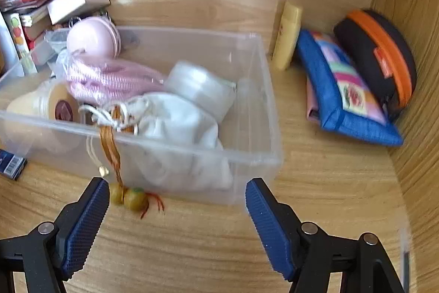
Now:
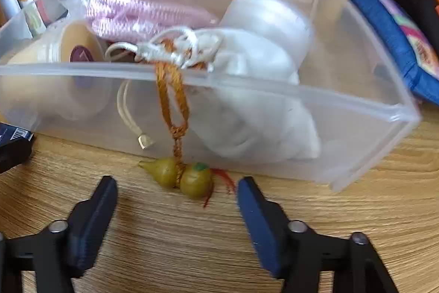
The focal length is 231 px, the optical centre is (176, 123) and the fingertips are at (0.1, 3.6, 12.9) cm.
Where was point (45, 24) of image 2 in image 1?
[36, 67]
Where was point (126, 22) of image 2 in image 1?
[91, 90]
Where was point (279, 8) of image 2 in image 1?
[203, 78]
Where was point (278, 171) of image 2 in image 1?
[198, 197]
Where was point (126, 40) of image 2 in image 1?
[90, 103]
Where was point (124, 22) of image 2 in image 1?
[91, 90]
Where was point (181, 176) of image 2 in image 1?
[124, 196]
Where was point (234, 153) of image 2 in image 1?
[160, 182]
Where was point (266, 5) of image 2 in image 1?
[193, 76]
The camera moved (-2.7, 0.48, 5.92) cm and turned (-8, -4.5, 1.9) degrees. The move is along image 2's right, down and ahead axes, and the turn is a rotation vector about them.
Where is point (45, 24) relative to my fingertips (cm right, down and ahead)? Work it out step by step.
Match in image 1: (36, 67)
Lens distortion: too large to triangulate
Estimated depth ≈ 17.5 cm
Right of the camera ≈ -12.2 cm
Down from the camera ≈ -9.3 cm
Offset = (right, down, depth) − fingertips = (-12.2, -9.3, 17.5) − (0.1, 3.6, 12.9) = (-12.3, -12.9, 4.6) cm
Would the fingertips close on that exact spot? no
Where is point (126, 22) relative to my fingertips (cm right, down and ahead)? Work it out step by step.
Match in image 1: (91, 90)
Lens distortion: too large to triangulate
Estimated depth ≈ 11.0 cm
Right of the camera ≈ -2.6 cm
Down from the camera ≈ -5.3 cm
Offset = (right, down, depth) − fingertips = (-2.6, -5.3, 11.0) − (0.1, 3.6, 12.9) = (-2.7, -8.9, -1.9) cm
Would the fingertips close on that exact spot? no
